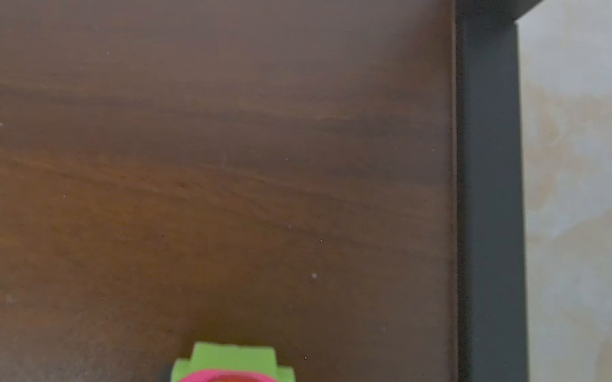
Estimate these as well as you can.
Would point (584, 167) be farther from the viewpoint than point (332, 288)?
yes
how far is it point (132, 238) to point (367, 124)
I need it in inches.
around 3 inches
How much distance lies between point (566, 148) and point (332, 288), point to point in inches?
around 4 inches
Estimate how far from the lens point (188, 381) is. I need it in inches.
around 3 inches
